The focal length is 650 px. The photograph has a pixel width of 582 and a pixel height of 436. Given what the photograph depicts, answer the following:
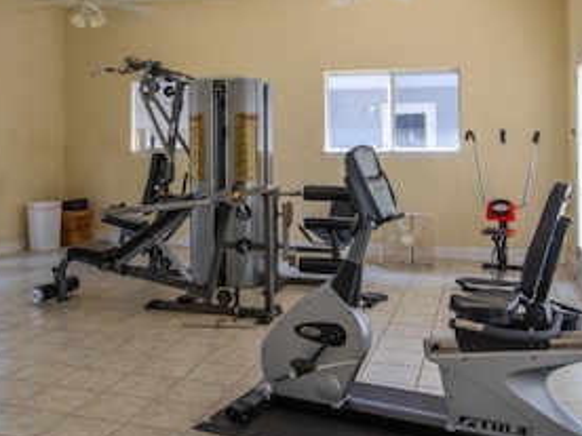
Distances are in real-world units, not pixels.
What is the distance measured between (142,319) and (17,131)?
3689mm

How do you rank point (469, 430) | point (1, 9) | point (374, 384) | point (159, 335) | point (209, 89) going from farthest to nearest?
point (1, 9) → point (209, 89) → point (159, 335) → point (374, 384) → point (469, 430)

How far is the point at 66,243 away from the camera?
7.93 meters

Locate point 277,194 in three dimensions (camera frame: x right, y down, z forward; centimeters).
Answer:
(-12, -20, 521)

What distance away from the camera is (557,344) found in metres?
2.75

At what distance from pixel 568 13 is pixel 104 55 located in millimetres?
5416

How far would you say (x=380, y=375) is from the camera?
390cm

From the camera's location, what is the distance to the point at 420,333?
4.71 metres

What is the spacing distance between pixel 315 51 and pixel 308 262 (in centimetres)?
259

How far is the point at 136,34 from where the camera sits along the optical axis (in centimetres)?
789

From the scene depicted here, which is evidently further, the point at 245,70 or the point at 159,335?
the point at 245,70

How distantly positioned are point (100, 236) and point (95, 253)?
309 centimetres

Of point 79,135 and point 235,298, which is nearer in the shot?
point 235,298

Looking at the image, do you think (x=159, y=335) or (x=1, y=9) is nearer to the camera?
(x=159, y=335)

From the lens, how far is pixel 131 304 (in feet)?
17.9

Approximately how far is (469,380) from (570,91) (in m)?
4.68

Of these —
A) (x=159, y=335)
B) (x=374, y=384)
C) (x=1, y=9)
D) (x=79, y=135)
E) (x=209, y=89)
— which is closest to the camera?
(x=374, y=384)

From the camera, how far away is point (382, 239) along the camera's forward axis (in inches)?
292

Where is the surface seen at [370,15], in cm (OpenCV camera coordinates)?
(89, -231, 722)

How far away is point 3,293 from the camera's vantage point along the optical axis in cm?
562

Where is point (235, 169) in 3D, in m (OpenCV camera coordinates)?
(-0.49, -0.43, 5.55)

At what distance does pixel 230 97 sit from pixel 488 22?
320 centimetres

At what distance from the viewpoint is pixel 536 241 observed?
2.86 m
